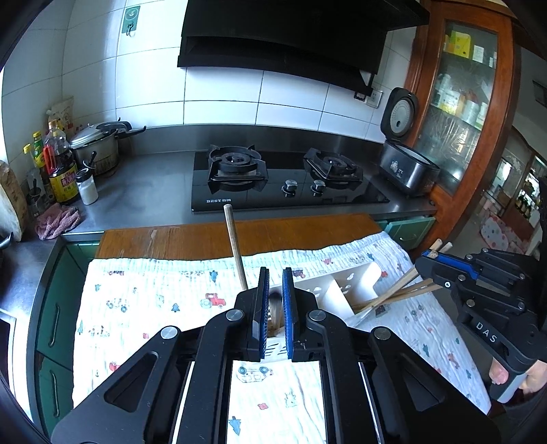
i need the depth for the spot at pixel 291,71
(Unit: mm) About 722 mm
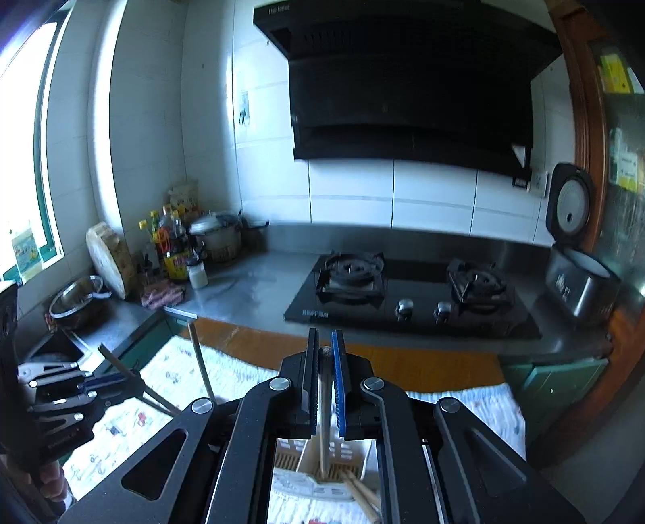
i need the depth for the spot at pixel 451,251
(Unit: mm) About 883 mm
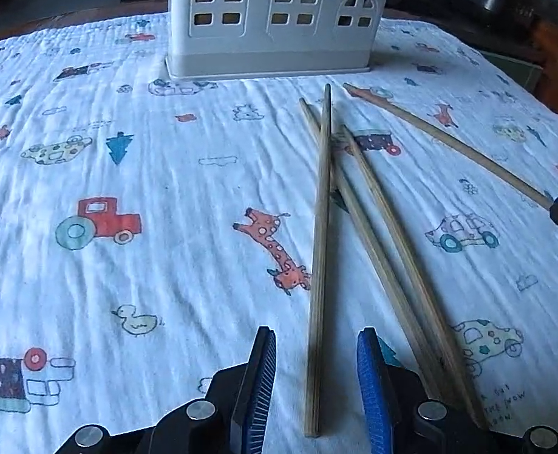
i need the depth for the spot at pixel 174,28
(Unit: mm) About 259 mm
